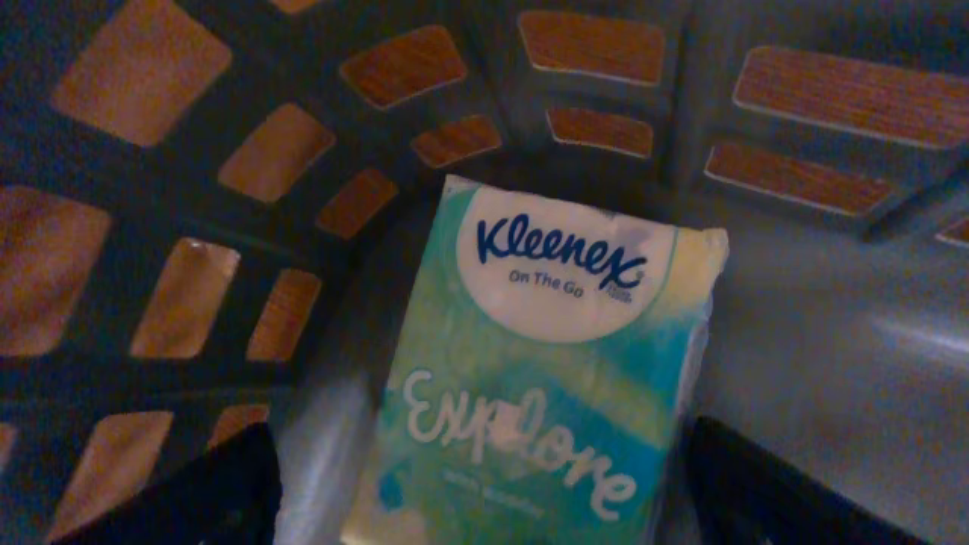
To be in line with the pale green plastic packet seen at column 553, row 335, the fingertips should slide 0.5 inches to the right.
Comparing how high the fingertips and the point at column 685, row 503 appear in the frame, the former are higher.
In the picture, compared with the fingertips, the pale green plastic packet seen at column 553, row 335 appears higher.
